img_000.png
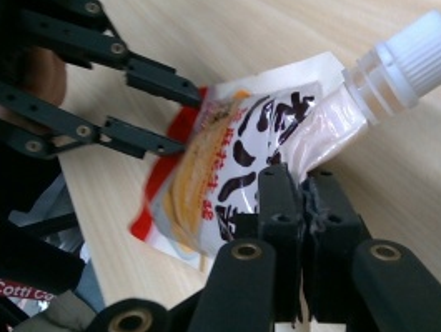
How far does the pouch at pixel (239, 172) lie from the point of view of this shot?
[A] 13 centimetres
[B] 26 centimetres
A
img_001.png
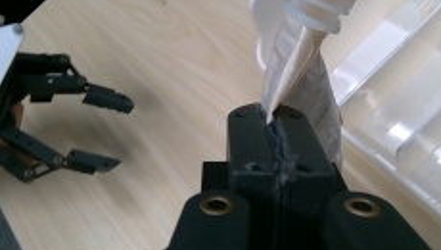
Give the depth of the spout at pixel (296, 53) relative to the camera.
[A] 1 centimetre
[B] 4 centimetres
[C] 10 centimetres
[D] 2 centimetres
C
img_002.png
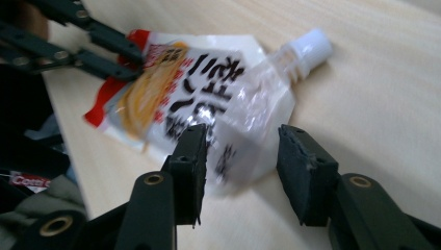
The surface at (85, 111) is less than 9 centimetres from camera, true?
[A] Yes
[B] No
B
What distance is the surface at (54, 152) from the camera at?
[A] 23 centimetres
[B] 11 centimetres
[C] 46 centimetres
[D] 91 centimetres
C
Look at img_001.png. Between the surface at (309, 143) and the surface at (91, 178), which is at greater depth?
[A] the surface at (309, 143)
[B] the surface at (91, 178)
B
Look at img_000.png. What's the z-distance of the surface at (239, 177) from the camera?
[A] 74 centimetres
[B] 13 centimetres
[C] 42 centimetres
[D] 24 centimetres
B
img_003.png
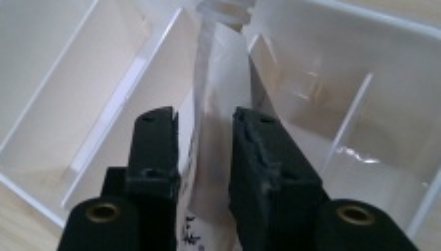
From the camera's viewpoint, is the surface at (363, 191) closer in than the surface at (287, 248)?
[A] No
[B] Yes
A
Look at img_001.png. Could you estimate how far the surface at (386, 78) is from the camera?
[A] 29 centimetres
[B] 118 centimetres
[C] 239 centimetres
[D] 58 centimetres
A
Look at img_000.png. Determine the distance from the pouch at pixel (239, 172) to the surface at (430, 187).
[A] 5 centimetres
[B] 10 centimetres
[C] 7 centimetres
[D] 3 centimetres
C
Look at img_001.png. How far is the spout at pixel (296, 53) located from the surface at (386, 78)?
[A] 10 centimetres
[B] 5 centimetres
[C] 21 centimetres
C
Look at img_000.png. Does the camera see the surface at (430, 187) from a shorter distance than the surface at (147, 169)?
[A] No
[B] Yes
B
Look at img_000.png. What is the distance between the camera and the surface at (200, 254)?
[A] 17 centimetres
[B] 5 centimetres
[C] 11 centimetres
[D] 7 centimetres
A
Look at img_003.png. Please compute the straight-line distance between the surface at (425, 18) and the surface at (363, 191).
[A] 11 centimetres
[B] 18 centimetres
A
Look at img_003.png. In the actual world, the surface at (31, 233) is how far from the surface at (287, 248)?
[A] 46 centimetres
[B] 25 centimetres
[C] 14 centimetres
B
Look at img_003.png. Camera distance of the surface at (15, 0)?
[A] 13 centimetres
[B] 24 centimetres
B
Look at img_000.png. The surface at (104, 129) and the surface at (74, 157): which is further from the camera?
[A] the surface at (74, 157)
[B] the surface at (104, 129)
A
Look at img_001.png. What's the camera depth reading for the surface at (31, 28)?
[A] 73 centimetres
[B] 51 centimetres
B
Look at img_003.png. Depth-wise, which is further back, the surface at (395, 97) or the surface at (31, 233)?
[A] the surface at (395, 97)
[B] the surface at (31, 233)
B
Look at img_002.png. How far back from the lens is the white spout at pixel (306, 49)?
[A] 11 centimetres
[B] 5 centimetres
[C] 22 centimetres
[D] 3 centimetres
A
